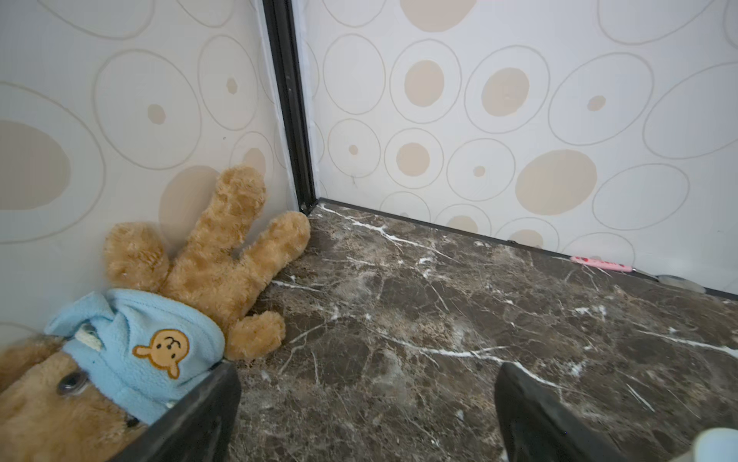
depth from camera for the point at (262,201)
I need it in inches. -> 13.4in
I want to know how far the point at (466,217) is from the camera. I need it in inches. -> 18.9in
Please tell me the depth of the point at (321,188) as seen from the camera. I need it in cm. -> 54.5cm
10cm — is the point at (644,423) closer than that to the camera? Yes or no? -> no
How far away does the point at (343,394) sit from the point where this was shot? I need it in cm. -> 27.0cm
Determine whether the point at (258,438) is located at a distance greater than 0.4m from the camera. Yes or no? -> no
